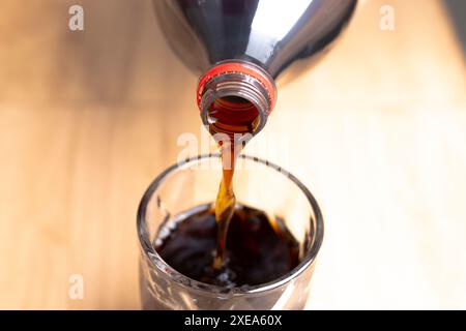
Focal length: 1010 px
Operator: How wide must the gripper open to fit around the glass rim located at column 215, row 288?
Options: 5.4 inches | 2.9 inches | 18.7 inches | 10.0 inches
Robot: 2.9 inches
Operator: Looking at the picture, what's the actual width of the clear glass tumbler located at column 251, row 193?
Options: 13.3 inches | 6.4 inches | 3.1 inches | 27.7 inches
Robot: 3.1 inches
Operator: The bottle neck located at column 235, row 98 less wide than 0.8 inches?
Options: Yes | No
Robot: No
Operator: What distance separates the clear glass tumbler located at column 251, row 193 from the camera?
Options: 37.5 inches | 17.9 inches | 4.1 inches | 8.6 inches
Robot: 17.9 inches
